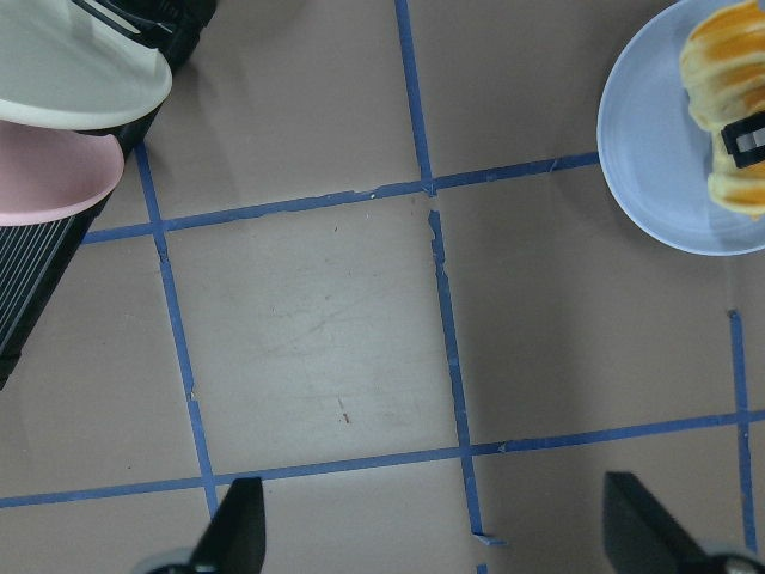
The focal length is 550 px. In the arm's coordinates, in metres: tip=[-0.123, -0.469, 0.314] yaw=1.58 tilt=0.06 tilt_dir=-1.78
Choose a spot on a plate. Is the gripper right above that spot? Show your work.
Plate: pixel (654, 150)
Spot straight below the gripper: (423, 317)
Error right in the picture ≈ 0.188 m
Error up in the picture ≈ 0.135 m
Picture right, in the arm's axes = (cos(yaw), sin(yaw)) = (cos(1.58), sin(1.58)) = (-0.009, 1.000)
Picture up, in the arm's axes = (-sin(yaw), cos(yaw)) = (-1.000, -0.009)
Move = error right × picture right + error up × picture up = 0.188 × (-0.009, 1.000) + 0.135 × (-1.000, -0.009) = (-0.137, 0.187) m
Goal = tip + move = (-0.123, -0.469) + (-0.137, 0.187) = (-0.260, -0.282) m
Length of the move = √((-0.137)² + 0.187²) = 0.232 m
Lined up (within 0.02 m)? 0.232 ≥ 0.02, so no
